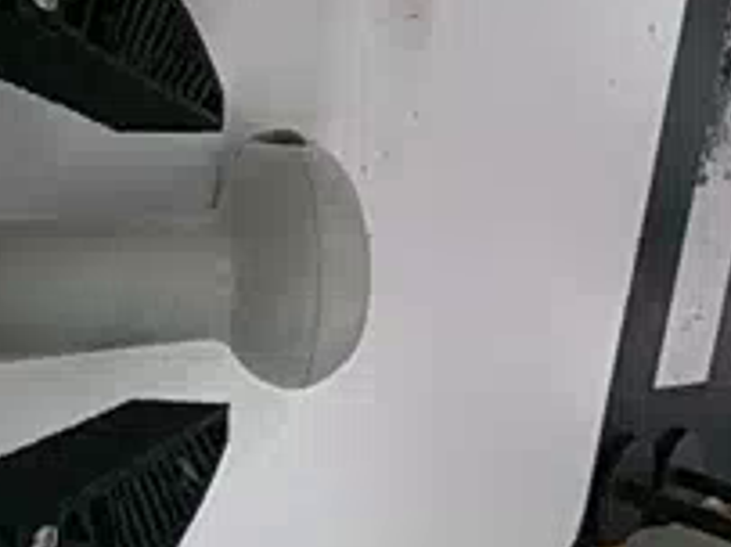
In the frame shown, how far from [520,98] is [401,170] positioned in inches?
3.13

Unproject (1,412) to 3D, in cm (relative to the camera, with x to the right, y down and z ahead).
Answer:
(-9.9, 3.8, 23.4)

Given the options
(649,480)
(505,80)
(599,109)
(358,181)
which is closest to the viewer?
(358,181)

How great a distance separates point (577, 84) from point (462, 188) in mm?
97

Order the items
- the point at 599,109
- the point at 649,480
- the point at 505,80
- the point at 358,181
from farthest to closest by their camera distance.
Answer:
the point at 649,480 > the point at 599,109 > the point at 505,80 > the point at 358,181

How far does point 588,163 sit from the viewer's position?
39.9 cm

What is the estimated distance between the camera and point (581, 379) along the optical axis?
43.4cm

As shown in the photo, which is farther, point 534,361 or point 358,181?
point 534,361

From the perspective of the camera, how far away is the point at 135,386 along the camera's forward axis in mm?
256

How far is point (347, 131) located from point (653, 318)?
6.697ft

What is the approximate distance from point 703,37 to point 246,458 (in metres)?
2.12

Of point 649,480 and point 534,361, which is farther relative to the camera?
point 649,480

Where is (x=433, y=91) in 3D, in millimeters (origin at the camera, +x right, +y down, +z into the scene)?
(28, -72, 310)

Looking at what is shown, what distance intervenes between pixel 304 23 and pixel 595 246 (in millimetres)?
224

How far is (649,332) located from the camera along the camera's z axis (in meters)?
2.15

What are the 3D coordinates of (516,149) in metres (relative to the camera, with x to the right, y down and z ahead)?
(0.070, -0.057, 0.354)

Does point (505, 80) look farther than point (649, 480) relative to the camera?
No

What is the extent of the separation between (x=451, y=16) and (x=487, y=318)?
13.8cm

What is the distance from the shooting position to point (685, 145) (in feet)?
6.84

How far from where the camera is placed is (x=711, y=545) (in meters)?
2.25

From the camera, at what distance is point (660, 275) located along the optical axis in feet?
6.99

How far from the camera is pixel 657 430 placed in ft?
7.55

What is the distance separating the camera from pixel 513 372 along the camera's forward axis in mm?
387
